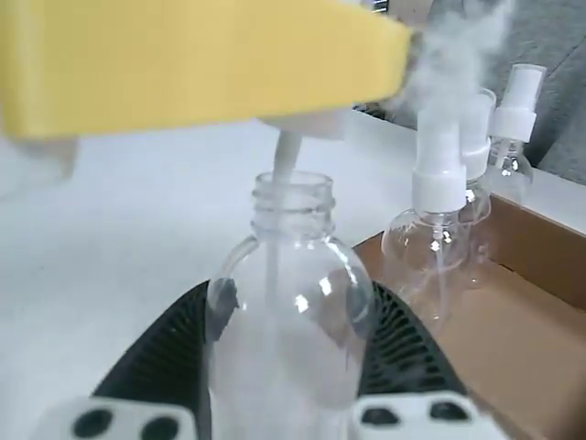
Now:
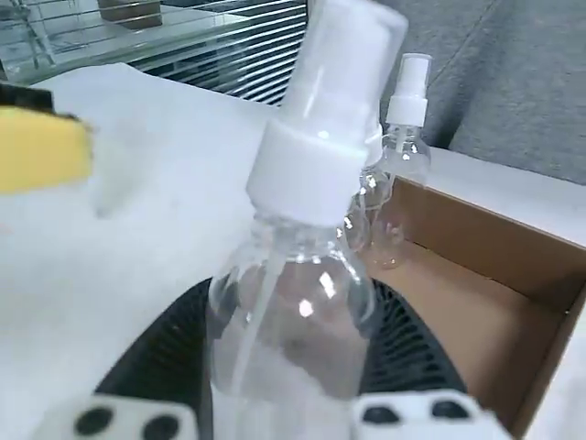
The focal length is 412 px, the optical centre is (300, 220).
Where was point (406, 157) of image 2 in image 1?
[505, 173]
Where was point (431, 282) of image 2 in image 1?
[516, 308]
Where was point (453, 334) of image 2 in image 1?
[538, 366]
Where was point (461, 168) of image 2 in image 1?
[551, 188]
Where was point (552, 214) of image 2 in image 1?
out of view
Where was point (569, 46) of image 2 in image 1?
out of view
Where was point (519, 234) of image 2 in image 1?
out of view
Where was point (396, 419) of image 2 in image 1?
on the gripper
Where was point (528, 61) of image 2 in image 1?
out of view
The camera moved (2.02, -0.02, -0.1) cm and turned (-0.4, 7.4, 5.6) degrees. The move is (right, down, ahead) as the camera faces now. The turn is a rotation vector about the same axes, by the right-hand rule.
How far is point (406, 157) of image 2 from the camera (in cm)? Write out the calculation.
Same point in image 1: (505, 173)
Lens distortion: small
With the camera's turn undone = (505, 173) rotated by (0.4, -7.4, -5.6) degrees = (437, 156)
Shift in x = 437 - 406 = 31 px
Pixels from centre = 437 - 300 = 137 px
Depth = (focal length * move right - pixels from centre * move ahead) / shift = (412 * 2.02 - 137 * (-0.1)) / 31 = (832.24 - (-13.7)) / 31 = 845.94 / 31 = 27.3 cm
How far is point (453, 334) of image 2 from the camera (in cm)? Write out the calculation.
Same point in image 1: (538, 366)
Lens distortion: small
With the camera's turn undone = (538, 366) rotated by (0.4, -7.4, -5.6) degrees = (483, 334)
Shift in x = 483 - 453 = 30 px
Pixels from centre = 483 - 300 = 183 px
Depth = (focal length * move right - pixels from centre * move ahead) / shift = (412 * 2.02 - 183 * (-0.1)) / 30 = (832.24 - (-18.3)) / 30 = 850.54 / 30 = 28.4 cm
